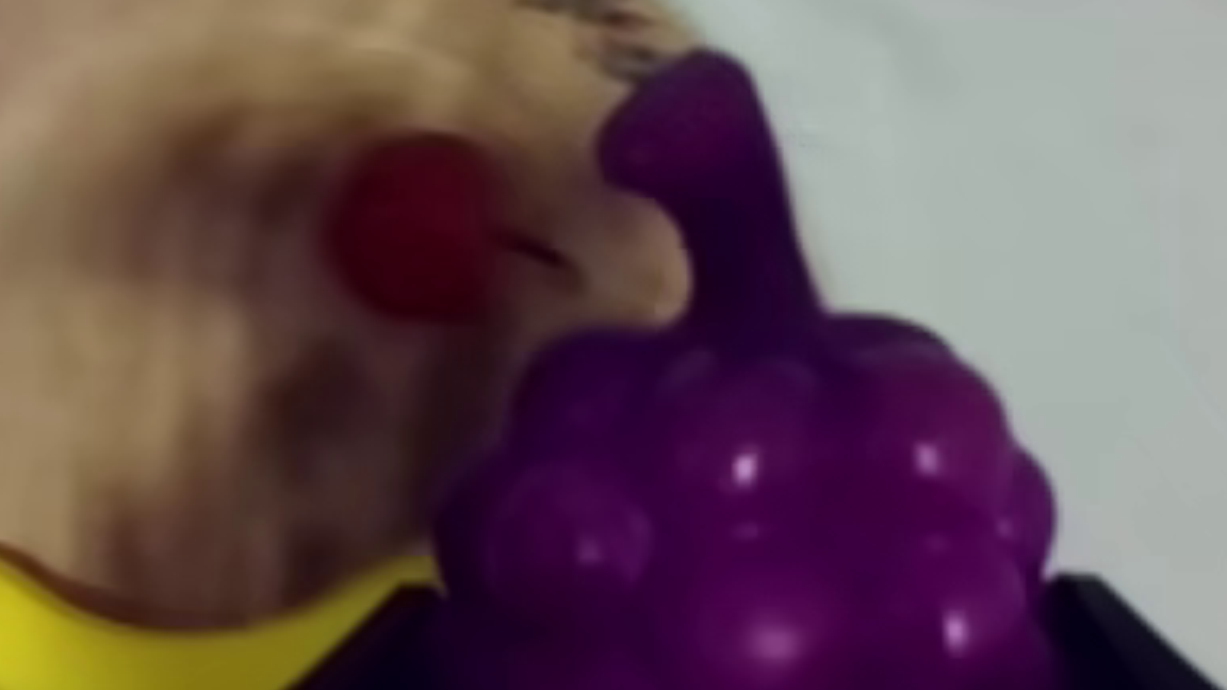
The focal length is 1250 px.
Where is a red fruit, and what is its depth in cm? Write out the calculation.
Pixel: (410, 218)
Opposite edges: (410, 138), (410, 317)
Apparent span = 317 - 138 = 179 px
Physical span ~ 4.6 cm
Distance from the camera = focal length * physical span / apparent span = 1250 * 4.6 / 179 = 32.1 cm
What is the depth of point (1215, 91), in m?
0.481
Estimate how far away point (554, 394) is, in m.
0.112
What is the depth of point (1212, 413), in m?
0.457
